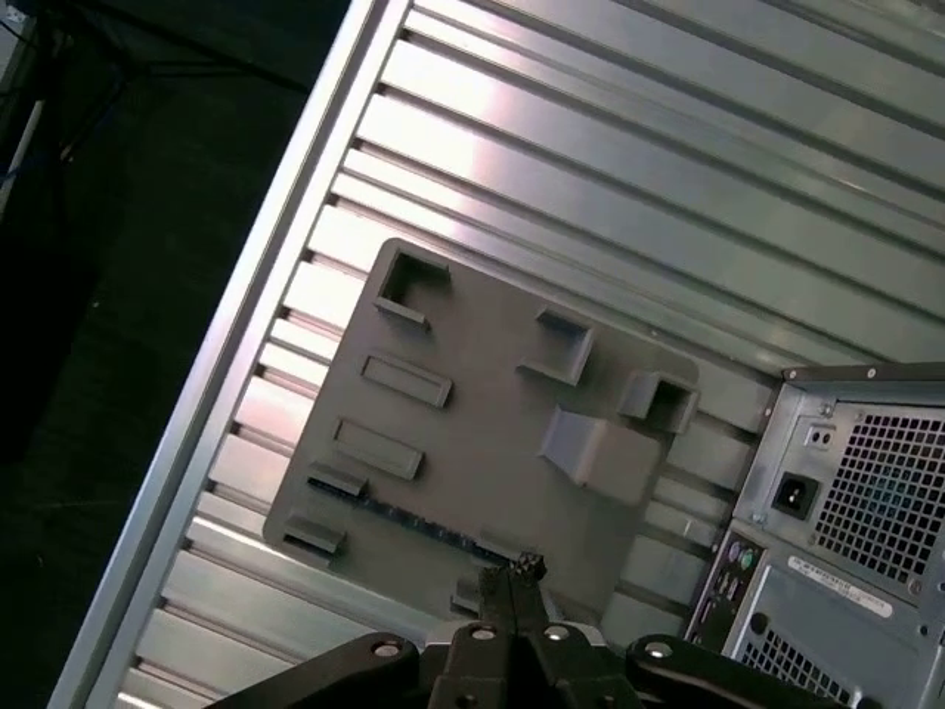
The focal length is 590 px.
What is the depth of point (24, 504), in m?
1.165
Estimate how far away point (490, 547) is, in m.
0.346
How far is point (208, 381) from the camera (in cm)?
37.1
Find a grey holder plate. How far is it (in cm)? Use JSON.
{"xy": [474, 436], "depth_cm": 36.6}
